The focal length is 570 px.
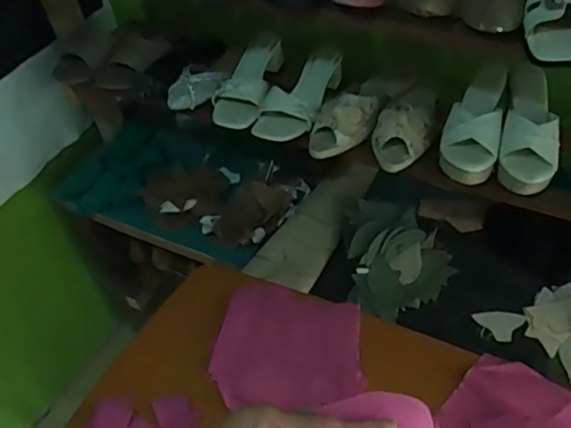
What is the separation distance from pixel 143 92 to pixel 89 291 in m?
0.70

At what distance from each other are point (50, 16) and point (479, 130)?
83.6 cm

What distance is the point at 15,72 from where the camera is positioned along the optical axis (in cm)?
113.8

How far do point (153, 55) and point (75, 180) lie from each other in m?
0.37

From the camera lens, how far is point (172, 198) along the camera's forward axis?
1142mm

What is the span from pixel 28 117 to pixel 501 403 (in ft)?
3.44

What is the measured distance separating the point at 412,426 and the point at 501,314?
25.69 inches

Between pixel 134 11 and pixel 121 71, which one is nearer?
pixel 121 71

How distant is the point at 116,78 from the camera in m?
1.07

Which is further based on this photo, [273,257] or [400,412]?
[273,257]

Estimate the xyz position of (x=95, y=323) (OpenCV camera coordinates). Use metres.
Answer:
(-0.524, 0.303, 1.579)

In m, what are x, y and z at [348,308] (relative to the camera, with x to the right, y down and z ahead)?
(0.101, 0.151, 0.906)

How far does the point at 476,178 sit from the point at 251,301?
392 mm

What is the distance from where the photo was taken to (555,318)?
0.94 meters

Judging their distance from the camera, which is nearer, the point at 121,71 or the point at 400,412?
the point at 400,412

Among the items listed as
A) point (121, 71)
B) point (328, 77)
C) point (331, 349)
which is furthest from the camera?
point (121, 71)

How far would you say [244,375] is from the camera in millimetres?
827

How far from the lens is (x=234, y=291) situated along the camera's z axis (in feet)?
3.00

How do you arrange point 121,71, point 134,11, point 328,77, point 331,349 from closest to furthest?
1. point 331,349
2. point 328,77
3. point 121,71
4. point 134,11

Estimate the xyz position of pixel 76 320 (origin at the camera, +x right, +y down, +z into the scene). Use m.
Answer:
(-0.557, 0.283, 1.526)

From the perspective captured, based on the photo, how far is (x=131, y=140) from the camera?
4.307 ft

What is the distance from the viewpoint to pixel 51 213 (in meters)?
1.30

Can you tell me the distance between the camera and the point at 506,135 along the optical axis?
0.82 m
